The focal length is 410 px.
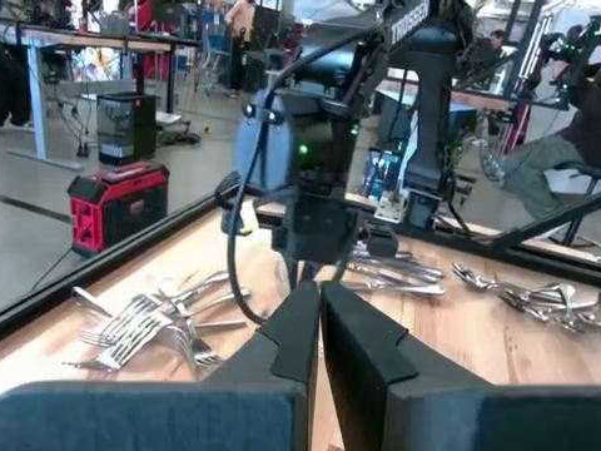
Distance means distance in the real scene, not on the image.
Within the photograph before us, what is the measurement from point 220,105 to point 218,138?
3.483 ft

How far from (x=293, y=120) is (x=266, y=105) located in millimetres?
24

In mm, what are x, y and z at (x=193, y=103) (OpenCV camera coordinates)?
(-1388, -1578, 5197)

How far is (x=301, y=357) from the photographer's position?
0.209 feet

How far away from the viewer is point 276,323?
0.077 metres

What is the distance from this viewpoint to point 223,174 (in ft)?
10.981

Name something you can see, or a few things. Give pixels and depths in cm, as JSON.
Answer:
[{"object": "person", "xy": [596, 107], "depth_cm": 189.5}]

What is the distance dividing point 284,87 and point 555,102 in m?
2.189

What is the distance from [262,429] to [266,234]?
0.660m

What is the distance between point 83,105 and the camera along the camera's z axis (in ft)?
11.523

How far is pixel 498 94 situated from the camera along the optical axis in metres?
2.071

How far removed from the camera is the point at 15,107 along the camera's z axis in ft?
11.366

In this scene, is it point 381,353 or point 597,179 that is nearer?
point 381,353

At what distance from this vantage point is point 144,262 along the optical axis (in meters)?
0.556

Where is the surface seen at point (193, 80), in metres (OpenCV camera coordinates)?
(-1.372, -1.847, 5.134)

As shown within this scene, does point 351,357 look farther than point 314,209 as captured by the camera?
No

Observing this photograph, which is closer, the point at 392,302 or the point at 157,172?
the point at 392,302

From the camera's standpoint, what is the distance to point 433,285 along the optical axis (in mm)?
617
